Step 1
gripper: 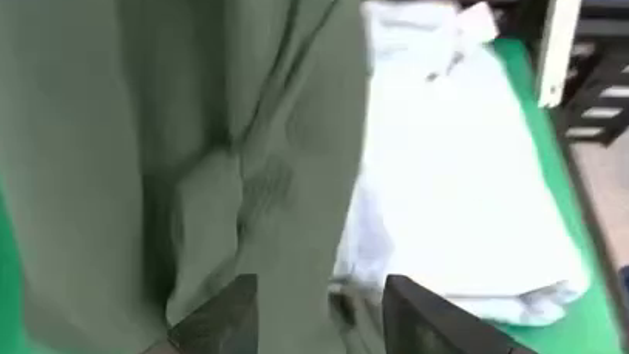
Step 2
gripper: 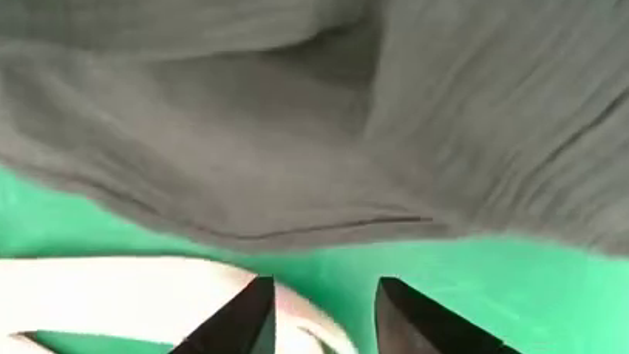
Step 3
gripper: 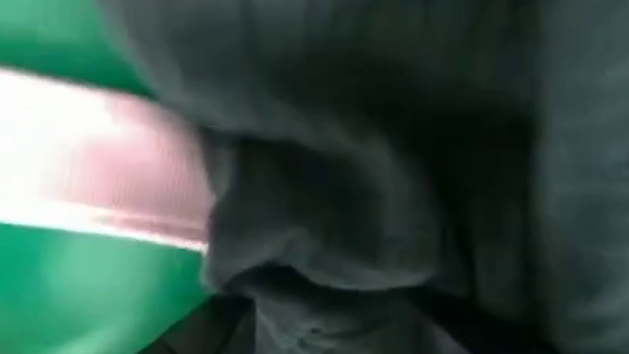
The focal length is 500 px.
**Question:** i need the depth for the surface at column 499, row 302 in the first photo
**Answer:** Approximately 42.9 cm.

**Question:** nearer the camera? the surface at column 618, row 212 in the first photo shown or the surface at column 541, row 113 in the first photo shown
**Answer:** The surface at column 541, row 113 in the first photo shown.

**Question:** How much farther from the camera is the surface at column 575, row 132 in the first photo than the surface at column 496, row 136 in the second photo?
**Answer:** 61.8 cm.

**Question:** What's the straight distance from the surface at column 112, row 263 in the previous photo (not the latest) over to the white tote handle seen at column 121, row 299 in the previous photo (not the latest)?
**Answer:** Approximately 1.8 cm.

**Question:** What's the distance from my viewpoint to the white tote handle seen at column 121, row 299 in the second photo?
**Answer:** Approximately 21.8 cm.

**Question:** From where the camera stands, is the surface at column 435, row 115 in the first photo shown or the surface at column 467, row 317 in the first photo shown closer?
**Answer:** The surface at column 467, row 317 in the first photo shown.

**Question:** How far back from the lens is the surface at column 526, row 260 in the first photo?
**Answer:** Approximately 43.5 cm.

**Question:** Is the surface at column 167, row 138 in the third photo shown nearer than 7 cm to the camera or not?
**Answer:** No.

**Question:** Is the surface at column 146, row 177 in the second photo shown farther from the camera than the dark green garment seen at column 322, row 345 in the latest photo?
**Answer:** Yes.

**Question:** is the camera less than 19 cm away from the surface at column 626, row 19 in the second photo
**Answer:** Yes.

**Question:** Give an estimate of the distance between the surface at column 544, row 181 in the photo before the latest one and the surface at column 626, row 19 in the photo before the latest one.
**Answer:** Approximately 5.0 cm.

